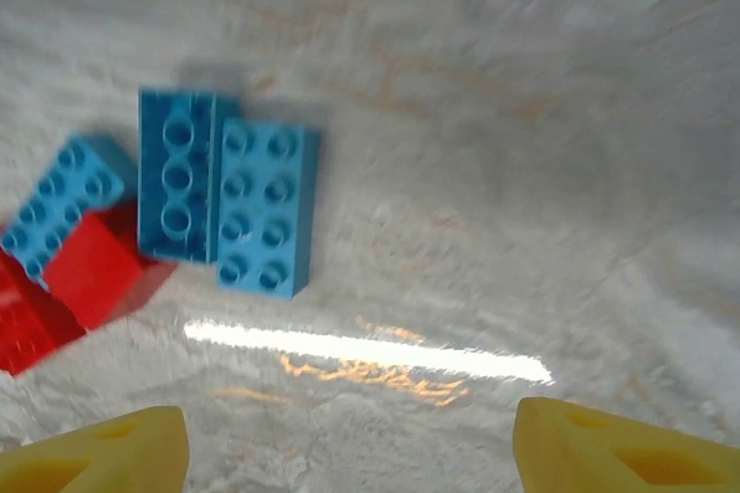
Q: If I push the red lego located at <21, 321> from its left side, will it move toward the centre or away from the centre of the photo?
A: toward the centre
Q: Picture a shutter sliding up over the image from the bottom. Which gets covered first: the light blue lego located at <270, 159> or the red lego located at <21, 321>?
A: the red lego
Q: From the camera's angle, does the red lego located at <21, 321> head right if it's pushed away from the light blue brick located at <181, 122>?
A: no
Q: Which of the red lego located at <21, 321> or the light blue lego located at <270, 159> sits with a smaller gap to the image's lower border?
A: the red lego
